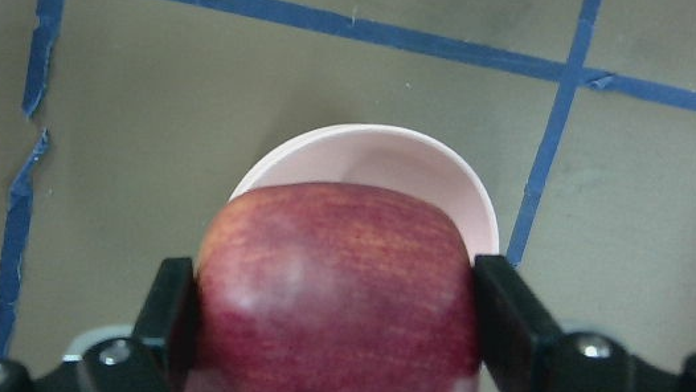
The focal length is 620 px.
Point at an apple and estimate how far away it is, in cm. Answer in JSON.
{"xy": [339, 354], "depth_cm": 12.8}
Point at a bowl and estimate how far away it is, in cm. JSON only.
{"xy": [392, 156], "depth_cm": 26.5}
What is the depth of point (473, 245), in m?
0.259
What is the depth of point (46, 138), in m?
0.259
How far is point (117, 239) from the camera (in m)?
0.276
